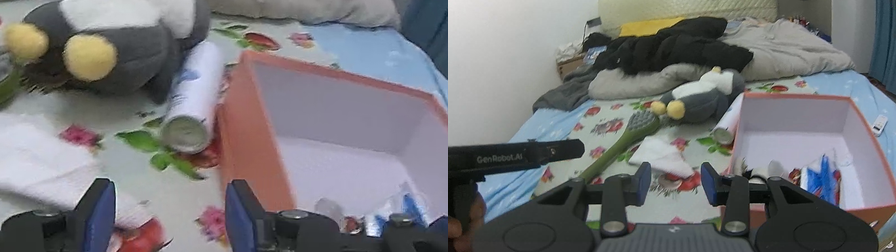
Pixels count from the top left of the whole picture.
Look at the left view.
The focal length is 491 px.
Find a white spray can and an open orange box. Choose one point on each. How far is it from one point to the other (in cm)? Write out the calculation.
White spray can: at (192, 102), depth ≈ 58.4 cm
Open orange box: at (363, 125), depth ≈ 66.0 cm
Gap in the image plane ≈ 25.1 cm
Depth gap = 66.0 − 58.4 = 7.6 cm
Straight-line distance = √(gap in the image plane² + depth gap²) = √(25.1² + 7.6²) = 26.2 cm
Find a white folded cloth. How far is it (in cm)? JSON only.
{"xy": [35, 164], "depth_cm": 47.0}
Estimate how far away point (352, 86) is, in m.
0.625
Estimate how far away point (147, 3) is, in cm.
65.5
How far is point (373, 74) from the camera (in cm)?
91.5
